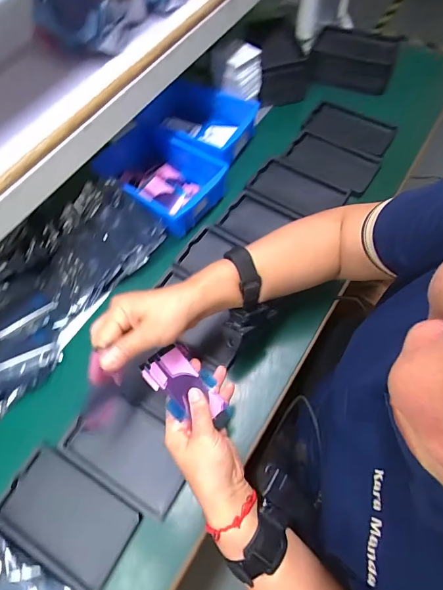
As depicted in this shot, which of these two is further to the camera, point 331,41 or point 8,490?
point 331,41

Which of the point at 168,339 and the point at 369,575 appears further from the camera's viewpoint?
the point at 168,339

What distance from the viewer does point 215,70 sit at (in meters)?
0.647

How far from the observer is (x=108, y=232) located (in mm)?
560

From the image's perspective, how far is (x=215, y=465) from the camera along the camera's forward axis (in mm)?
345

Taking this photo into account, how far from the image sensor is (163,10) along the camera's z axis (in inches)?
18.98

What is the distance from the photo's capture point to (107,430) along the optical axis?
494 millimetres

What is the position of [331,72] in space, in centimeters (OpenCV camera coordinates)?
(21.2, -42.7, 70.4)

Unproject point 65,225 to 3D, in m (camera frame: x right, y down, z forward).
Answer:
(-0.244, -0.108, 0.572)

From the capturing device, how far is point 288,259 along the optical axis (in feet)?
1.355

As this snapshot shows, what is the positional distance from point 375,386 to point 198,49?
711mm

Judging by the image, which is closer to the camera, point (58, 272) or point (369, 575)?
point (369, 575)

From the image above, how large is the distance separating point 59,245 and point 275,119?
1.680ft

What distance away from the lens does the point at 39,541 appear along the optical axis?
1.361 ft

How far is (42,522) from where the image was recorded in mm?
425

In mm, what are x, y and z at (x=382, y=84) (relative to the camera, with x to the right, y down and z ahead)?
(317, -416, 723)

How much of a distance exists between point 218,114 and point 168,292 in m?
0.482

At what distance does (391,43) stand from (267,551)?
0.852 metres

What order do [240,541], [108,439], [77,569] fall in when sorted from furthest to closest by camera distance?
[108,439]
[77,569]
[240,541]

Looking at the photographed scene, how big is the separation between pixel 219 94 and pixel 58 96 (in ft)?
0.945

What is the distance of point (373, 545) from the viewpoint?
0.258 m

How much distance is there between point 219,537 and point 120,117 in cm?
86.4

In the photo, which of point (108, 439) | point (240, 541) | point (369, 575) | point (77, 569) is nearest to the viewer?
point (369, 575)
